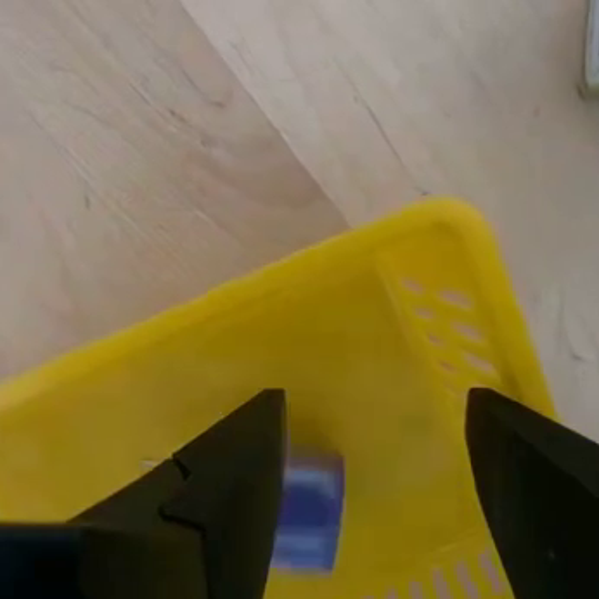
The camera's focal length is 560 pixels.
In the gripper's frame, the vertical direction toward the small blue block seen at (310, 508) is down.
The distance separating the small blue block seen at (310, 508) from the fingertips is 36 millimeters.
